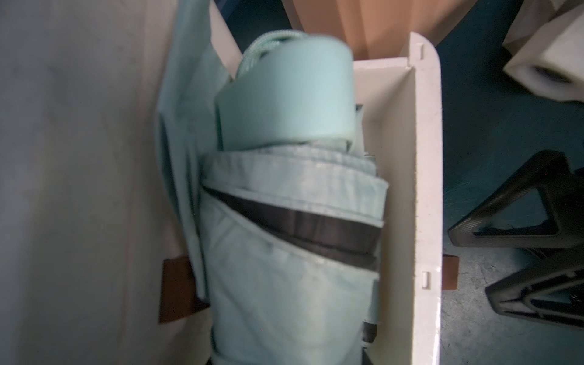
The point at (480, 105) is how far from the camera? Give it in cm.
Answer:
It's 23.7 cm away.
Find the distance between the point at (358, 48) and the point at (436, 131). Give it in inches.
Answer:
Roughly 3.5 in in a straight line.
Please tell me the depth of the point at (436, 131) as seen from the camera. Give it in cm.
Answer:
11.7 cm.
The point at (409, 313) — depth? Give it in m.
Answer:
It's 0.116 m away.
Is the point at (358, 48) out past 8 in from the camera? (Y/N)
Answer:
N
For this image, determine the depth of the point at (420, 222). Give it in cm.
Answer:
The camera is 11.5 cm from the point at (420, 222).
